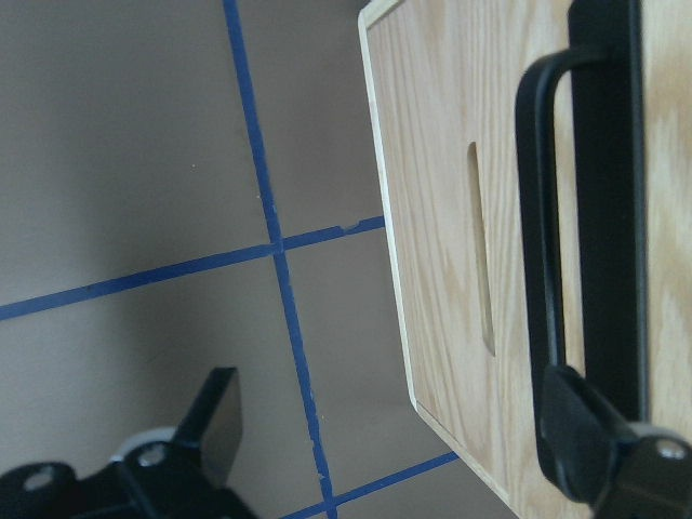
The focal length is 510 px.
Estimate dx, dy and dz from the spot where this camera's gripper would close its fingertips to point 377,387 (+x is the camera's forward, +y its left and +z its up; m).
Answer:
(0.328, -0.011, -0.086)

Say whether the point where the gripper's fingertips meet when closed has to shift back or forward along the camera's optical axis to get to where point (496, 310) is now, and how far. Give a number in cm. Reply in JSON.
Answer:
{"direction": "forward", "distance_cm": 12.0}

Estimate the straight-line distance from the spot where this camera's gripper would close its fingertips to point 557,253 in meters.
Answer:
0.066

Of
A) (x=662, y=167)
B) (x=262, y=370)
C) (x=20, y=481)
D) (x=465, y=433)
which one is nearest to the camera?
(x=20, y=481)

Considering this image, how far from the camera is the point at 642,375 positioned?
6.33 inches

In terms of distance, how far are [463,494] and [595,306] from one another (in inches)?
17.37

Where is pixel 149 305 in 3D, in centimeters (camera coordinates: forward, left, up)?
(40.7, 16.5, -3.8)

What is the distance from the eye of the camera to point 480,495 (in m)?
0.548

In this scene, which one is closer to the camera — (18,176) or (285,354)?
(18,176)

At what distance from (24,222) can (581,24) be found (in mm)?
381

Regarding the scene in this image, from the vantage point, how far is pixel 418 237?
37.3 cm

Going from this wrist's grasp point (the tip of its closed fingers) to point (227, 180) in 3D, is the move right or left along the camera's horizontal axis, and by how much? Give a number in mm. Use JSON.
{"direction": "left", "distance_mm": 115}

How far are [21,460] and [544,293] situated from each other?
42.2 centimetres

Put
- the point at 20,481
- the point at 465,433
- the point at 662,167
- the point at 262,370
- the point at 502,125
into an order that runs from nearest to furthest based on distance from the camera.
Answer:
the point at 20,481, the point at 662,167, the point at 502,125, the point at 465,433, the point at 262,370

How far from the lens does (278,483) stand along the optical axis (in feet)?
1.529

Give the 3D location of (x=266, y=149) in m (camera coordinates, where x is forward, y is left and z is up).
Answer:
(0.414, 0.072, 0.088)

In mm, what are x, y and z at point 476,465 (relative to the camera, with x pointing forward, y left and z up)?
(347, -83, -143)

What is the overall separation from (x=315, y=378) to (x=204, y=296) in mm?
125

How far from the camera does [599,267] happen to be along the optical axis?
166 millimetres

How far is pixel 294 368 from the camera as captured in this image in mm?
454

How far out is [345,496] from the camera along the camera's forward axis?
0.493 meters

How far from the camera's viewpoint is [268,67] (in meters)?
0.405

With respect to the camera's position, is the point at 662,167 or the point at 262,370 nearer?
the point at 662,167

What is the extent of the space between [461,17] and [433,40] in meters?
0.034

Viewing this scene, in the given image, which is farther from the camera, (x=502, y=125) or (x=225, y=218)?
(x=225, y=218)

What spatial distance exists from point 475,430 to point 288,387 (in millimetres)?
181

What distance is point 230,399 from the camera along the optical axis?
13.4 centimetres
